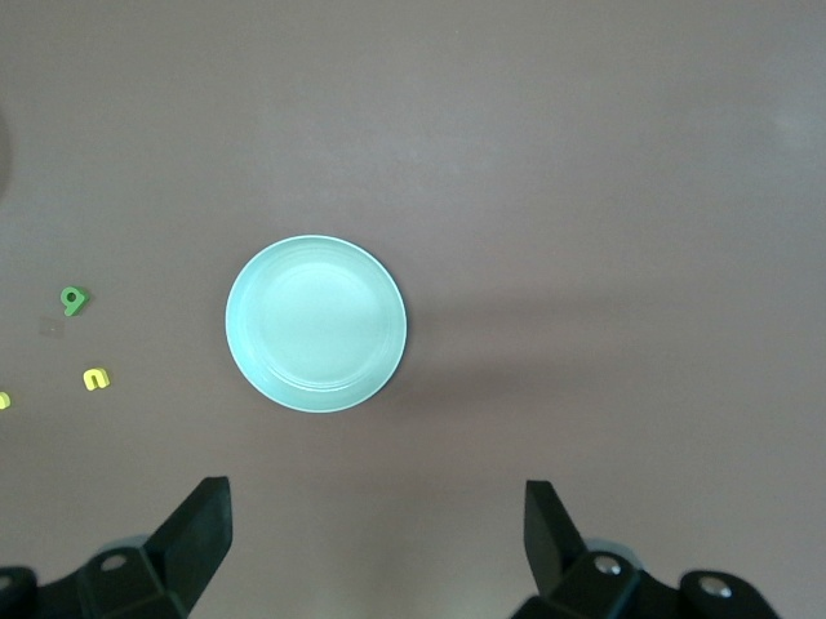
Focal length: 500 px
The separation between the fingertips and the blue plate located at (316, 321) measures 16.3 inches.
